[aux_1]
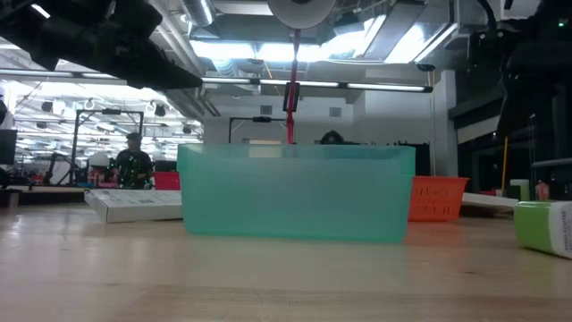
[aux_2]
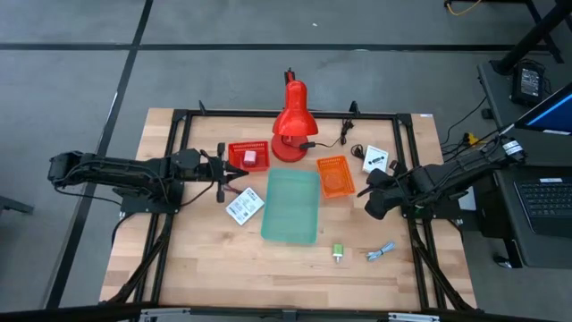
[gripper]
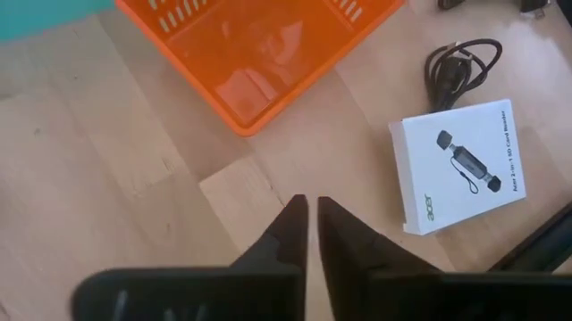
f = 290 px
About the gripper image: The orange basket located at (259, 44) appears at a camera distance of 23 cm.
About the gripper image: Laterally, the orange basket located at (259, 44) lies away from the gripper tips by 3 cm to the left.
